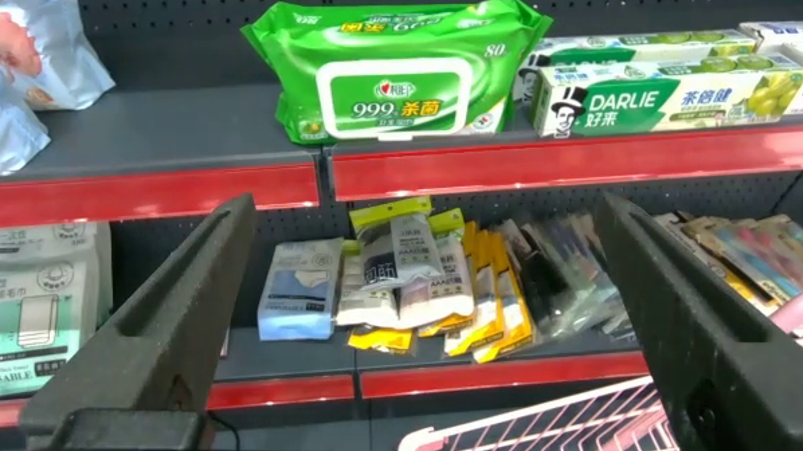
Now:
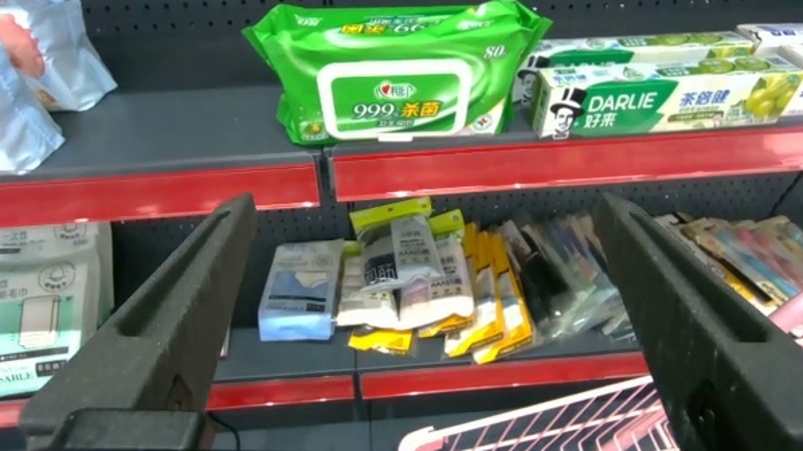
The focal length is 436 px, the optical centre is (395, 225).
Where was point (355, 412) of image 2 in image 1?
[355, 412]
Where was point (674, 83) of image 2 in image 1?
[676, 82]
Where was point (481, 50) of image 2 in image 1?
[481, 48]
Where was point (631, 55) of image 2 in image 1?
[633, 54]
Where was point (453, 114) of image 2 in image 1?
[453, 113]
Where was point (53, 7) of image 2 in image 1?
[49, 5]
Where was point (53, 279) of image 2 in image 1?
[51, 279]
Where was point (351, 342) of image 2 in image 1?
[350, 342]
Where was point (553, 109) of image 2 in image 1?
[554, 108]
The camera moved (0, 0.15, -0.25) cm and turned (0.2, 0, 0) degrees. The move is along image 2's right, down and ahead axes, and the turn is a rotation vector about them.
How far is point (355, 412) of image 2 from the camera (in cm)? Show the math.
In image 1: (355, 412)
Lens distortion: small
With the camera's turn undone = (355, 412) rotated by (-0.2, 0, 0) degrees = (355, 414)
Parallax in y = 414 - 412 = 2 px, too small to triangulate
Depth ≈ 92.5 cm
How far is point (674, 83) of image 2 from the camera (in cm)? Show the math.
In image 1: (676, 82)
Lens distortion: small
With the camera's turn undone = (676, 82) rotated by (-0.2, 0, 0) degrees = (676, 84)
Parallax in x = 676 - 674 = 2 px, too small to triangulate
Depth ≈ 37.2 cm
